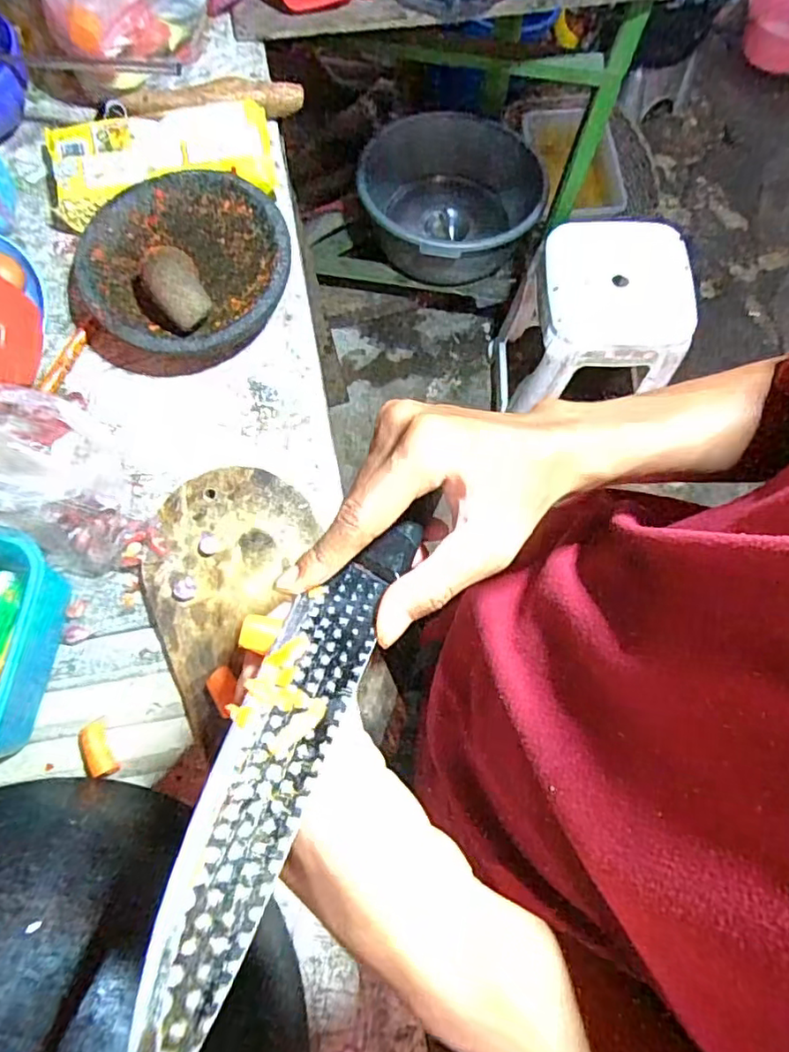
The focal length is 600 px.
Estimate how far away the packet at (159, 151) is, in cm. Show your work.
Edge pixels: (51, 185), (272, 147)
True span ≈ 24.7 cm
Span in the image = √((272 − 51)² + (185 − 147)²) = 224 px
Depth = focal length × true span / span in the image = 600 × 24.7 / 224 = 66.2 cm
